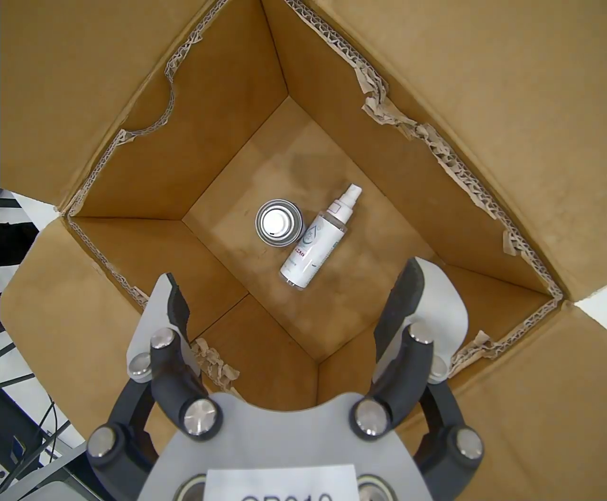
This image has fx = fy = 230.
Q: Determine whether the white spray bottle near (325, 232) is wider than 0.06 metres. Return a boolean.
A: false
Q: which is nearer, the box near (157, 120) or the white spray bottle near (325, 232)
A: the box
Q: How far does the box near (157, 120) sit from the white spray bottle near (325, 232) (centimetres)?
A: 19.0 centimetres
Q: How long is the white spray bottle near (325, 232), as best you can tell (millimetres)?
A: 141 millimetres
